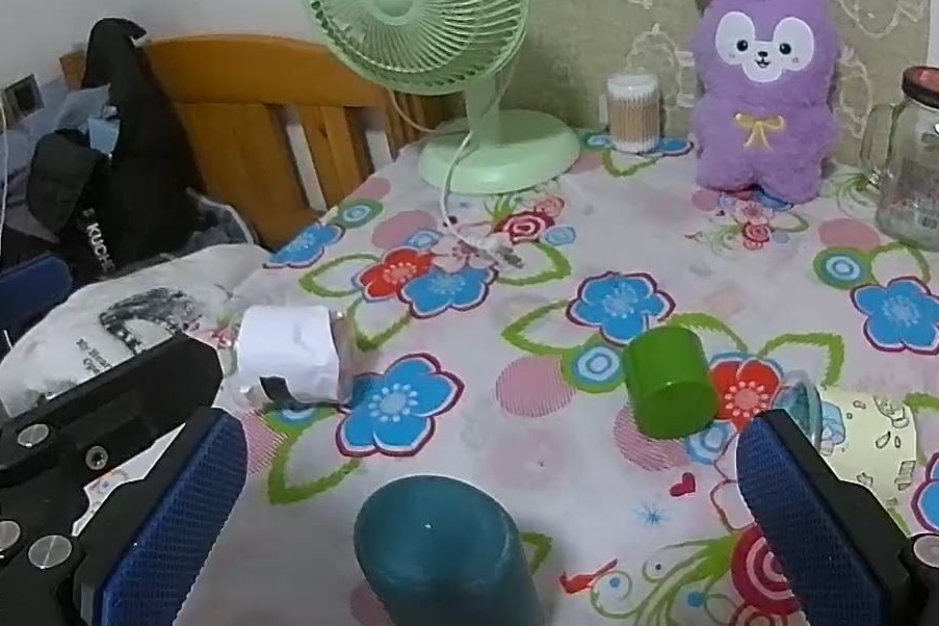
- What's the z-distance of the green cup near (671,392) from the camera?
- 0.332 m.
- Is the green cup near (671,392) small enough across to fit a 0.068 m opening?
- Yes.
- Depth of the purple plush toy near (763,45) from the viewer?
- 0.508 m.
